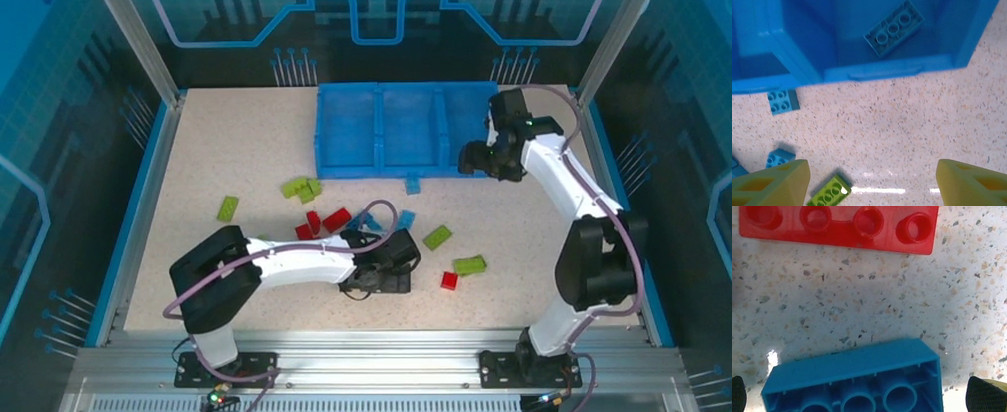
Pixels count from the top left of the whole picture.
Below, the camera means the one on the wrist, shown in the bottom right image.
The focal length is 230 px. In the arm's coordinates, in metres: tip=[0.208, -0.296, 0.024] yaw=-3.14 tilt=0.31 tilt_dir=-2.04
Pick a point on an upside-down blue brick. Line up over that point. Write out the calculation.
Upside-down blue brick: pixel (853, 397)
Where the gripper would land: (855, 389)
Error right in the picture: about -0.002 m
Error up in the picture: about -0.003 m
Picture right, in the arm's axes = (cos(yaw), sin(yaw)) = (cos(-3.14), sin(-3.14)) = (-1.000, -0.002)
Picture up, in the arm's axes = (-sin(yaw), cos(yaw)) = (0.002, -1.000)
Move = error right * picture right + error up * picture up = -0.002 * (-1.000, -0.002) + (-0.003) * (0.002, -1.000) = (0.002, 0.003) m
Target = tip + move = (0.208, -0.296) + (0.002, 0.003) = (0.210, -0.293) m
Length of the move = sqrt(0.002^2 + 0.003^2) = 0.004 m
Lined up before the move (within 0.02 m)? 0.004 < 0.02, so yes
